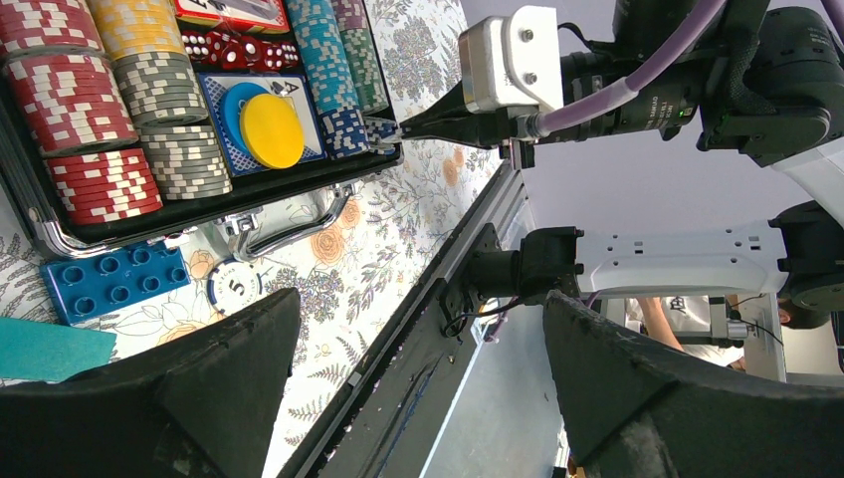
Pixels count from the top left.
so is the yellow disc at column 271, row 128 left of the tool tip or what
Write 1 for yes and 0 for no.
1

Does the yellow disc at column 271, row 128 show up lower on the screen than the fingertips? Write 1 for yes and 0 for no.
0.

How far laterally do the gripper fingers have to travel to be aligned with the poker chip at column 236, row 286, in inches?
5 inches to the left or so.

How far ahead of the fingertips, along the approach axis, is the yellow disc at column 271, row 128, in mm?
159 millimetres in the pointing direction.

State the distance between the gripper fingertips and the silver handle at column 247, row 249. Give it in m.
Roughly 0.19 metres.

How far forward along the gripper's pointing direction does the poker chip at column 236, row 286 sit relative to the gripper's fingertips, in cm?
Still 8 centimetres.

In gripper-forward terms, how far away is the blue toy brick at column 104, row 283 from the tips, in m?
It's 0.04 metres.

